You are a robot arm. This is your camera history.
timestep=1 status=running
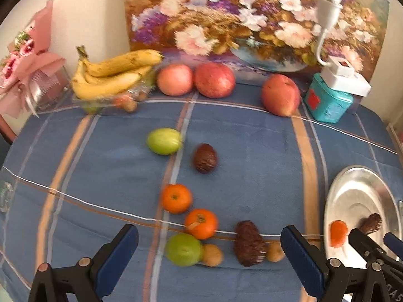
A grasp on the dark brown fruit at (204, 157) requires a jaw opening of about 4 centimeters.
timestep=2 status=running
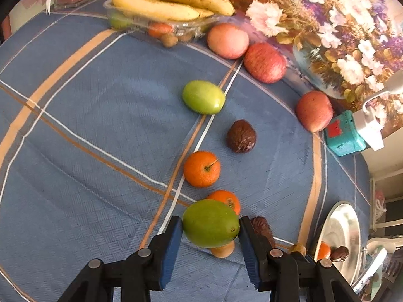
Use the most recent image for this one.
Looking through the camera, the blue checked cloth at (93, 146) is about 14 centimeters away.
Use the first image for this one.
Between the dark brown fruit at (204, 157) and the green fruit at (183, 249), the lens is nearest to the green fruit.
